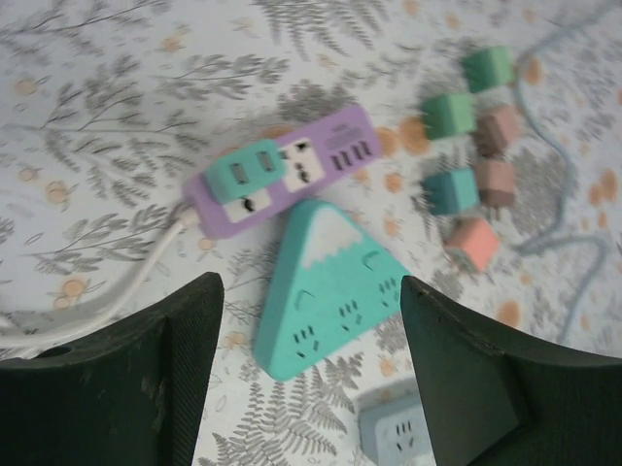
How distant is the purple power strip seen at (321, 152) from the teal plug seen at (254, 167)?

I'd say 8.8 centimetres.

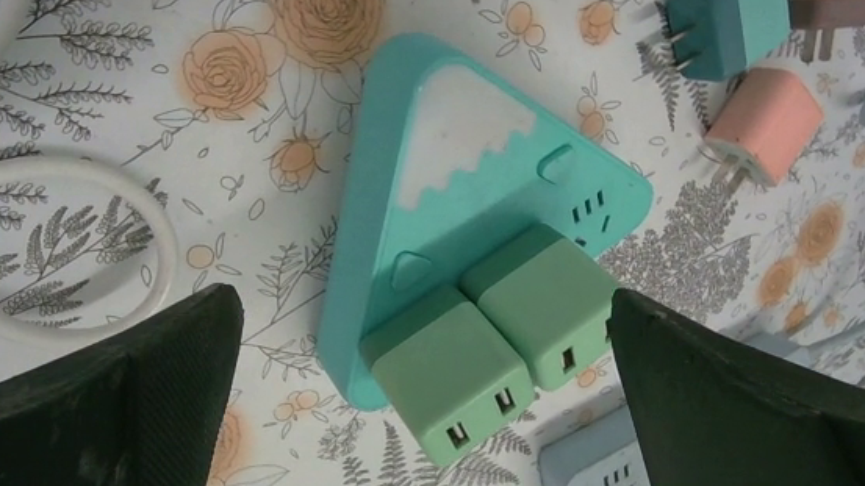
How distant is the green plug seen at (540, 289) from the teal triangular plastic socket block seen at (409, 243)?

I'd say 4.6 centimetres.

